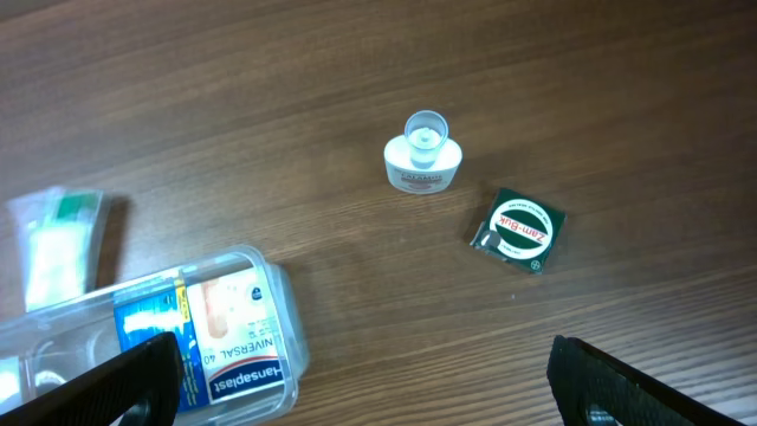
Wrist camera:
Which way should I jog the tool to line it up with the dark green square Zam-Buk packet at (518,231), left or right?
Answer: To bring the tool in line with the dark green square Zam-Buk packet at (518,231), nudge it right.
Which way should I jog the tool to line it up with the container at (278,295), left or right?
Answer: To bring the tool in line with the container at (278,295), nudge it left.
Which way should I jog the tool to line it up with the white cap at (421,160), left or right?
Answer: To bring the tool in line with the white cap at (421,160), nudge it right.
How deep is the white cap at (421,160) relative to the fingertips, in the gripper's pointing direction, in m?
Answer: Looking down the gripper's axis, the fingertips are behind the white cap at (421,160) by 0.211 meters.
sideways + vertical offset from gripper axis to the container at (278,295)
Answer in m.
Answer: The alignment correction needed for the container at (278,295) in gripper coordinates is 0.095 meters left and 0.155 meters down.
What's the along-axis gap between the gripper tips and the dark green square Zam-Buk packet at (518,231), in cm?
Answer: The along-axis distance from the fingertips to the dark green square Zam-Buk packet at (518,231) works out to 24.6 centimeters.
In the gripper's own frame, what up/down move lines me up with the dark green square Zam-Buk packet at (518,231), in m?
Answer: The gripper's vertical error to the dark green square Zam-Buk packet at (518,231), expressed in its own frame, is 0.094 meters down.
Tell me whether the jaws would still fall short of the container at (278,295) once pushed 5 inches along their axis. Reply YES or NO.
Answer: YES.
